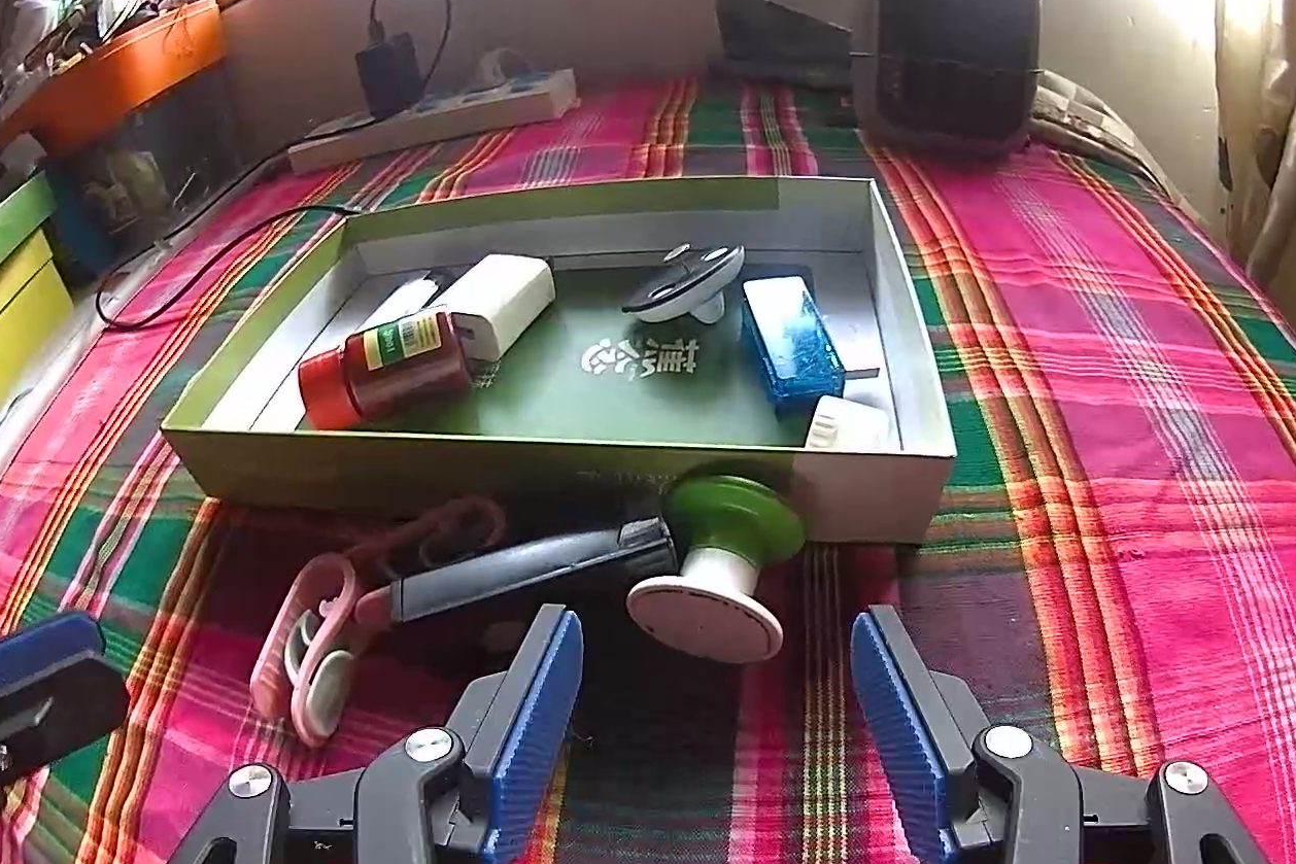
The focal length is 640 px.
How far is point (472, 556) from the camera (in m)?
0.136
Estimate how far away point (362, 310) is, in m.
0.252
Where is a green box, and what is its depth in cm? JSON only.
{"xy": [815, 237], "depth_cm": 24.7}
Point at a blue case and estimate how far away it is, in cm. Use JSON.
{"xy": [786, 330], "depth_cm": 19.5}
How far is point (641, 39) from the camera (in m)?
0.466
